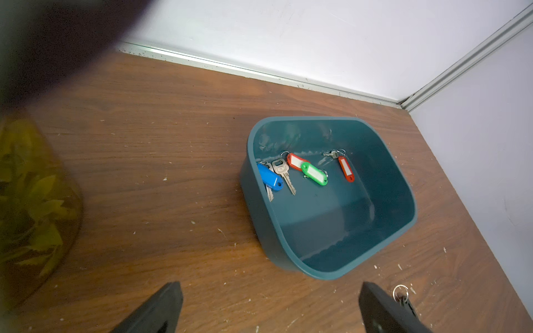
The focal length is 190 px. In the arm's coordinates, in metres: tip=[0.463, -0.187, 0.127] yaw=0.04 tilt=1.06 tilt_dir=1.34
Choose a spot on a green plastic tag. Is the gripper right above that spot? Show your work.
Green plastic tag: at (309, 169)
Where the gripper would land: (218, 290)
Offset right in the image ≈ 0.117 m
Offset up in the image ≈ 0.152 m
Image right, in the arm's axes = (cos(yaw), sin(yaw)) = (cos(0.04), sin(0.04)) = (0.999, 0.040)
Image up, in the arm's axes = (-sin(yaw), cos(yaw)) = (-0.040, 0.999)
Move = offset right · image right + offset up · image up = 0.117 · (0.999, 0.040) + 0.152 · (-0.040, 0.999) = (0.111, 0.157) m
Goal = tip + move = (0.463, -0.187) + (0.111, 0.157) = (0.574, -0.030) m
Distance to move = √(0.111² + 0.157²) = 0.192 m
Lined up (within 0.02 m)? 0.192 ≥ 0.02, so no
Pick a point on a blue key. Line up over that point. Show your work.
Blue key: at (273, 181)
Where the gripper would land: (218, 290)
Offset right in the image ≈ 0.054 m
Offset up in the image ≈ 0.120 m
Image right, in the arm's axes = (cos(yaw), sin(yaw)) = (cos(0.04), sin(0.04)) = (0.999, 0.040)
Image up, in the arm's axes = (-sin(yaw), cos(yaw)) = (-0.040, 0.999)
Move = offset right · image right + offset up · image up = 0.054 · (0.999, 0.040) + 0.120 · (-0.040, 0.999) = (0.049, 0.122) m
Goal = tip + move = (0.463, -0.187) + (0.049, 0.122) = (0.512, -0.065) m
Distance to move = √(0.049² + 0.122²) = 0.131 m
Lined up already (within 0.02 m)? 0.131 ≥ 0.02, so no
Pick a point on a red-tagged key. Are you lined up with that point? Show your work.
Red-tagged key: at (343, 161)
Where the gripper would land: (218, 290)
Offset right in the image ≈ 0.195 m
Offset up in the image ≈ 0.190 m
Image right, in the arm's axes = (cos(yaw), sin(yaw)) = (cos(0.04), sin(0.04)) = (0.999, 0.040)
Image up, in the arm's axes = (-sin(yaw), cos(yaw)) = (-0.040, 0.999)
Move = offset right · image right + offset up · image up = 0.195 · (0.999, 0.040) + 0.190 · (-0.040, 0.999) = (0.187, 0.198) m
Goal = tip + move = (0.463, -0.187) + (0.187, 0.198) = (0.650, 0.011) m
Distance to move = √(0.187² + 0.198²) = 0.272 m
Lined up (within 0.02 m)? 0.272 ≥ 0.02, so no
